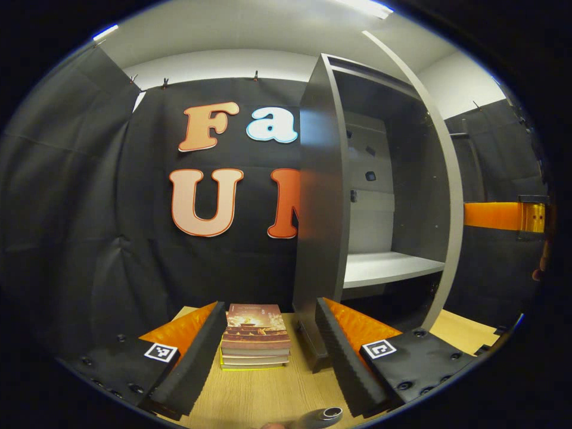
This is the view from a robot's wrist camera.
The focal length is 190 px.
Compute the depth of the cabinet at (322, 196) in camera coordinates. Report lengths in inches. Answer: 8
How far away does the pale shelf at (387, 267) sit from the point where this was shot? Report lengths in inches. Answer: 8
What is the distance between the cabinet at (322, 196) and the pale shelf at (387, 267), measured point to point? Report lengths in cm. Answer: 12
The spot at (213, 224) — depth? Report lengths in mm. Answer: 339
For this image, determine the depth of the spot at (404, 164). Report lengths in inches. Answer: 11
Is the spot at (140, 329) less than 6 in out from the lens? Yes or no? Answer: no
